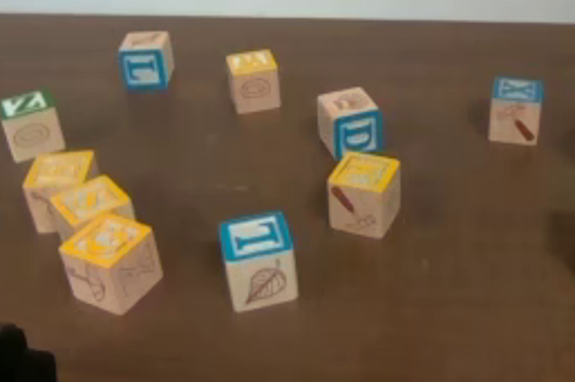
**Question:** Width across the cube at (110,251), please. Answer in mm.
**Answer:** 47 millimetres

